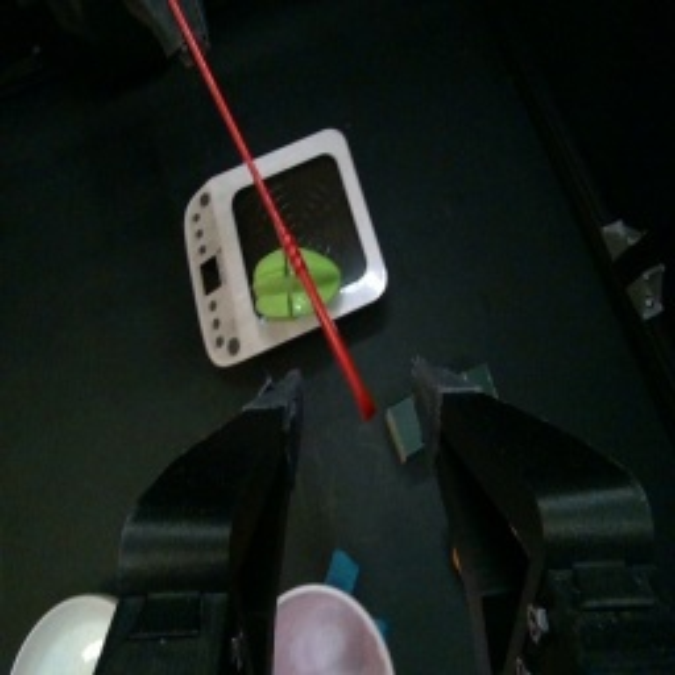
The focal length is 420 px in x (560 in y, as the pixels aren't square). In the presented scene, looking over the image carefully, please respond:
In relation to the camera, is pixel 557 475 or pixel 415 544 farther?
pixel 415 544

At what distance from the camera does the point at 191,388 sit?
396 millimetres

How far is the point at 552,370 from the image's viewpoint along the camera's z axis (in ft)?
1.245

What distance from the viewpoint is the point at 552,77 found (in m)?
0.430

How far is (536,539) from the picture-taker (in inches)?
2.84

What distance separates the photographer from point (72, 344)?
16.28 inches

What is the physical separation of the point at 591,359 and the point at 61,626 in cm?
49.1

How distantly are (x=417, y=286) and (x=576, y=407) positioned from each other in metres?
0.165

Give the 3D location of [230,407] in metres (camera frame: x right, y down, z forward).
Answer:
(-0.103, 0.051, 0.389)

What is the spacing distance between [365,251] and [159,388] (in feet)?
0.721

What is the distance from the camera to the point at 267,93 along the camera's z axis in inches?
18.70

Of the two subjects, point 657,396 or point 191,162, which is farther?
point 191,162

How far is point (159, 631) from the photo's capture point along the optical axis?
0.067 m

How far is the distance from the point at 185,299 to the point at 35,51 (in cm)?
31.5

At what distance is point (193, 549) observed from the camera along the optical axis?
0.230ft

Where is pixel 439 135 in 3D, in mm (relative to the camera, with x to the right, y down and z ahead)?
(107, -163, 448)

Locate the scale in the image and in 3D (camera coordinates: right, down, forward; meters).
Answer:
(301, 201), at (-0.037, -0.097, 0.402)

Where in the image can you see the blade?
(251, 172)

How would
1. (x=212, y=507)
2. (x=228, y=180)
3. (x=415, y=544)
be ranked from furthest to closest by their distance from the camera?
1. (x=228, y=180)
2. (x=415, y=544)
3. (x=212, y=507)
